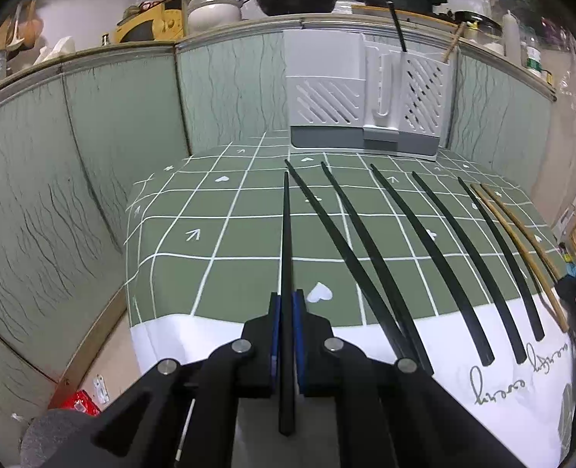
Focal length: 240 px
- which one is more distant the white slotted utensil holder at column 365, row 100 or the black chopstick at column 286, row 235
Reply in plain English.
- I think the white slotted utensil holder.
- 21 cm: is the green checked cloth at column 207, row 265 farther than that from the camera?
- nope
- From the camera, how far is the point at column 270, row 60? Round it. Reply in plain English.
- The depth is 57 cm.
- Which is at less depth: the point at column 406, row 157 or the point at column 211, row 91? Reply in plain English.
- The point at column 406, row 157 is closer to the camera.
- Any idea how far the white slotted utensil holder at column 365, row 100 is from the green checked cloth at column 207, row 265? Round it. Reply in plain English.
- Just about 29 cm.
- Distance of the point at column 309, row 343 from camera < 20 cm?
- yep
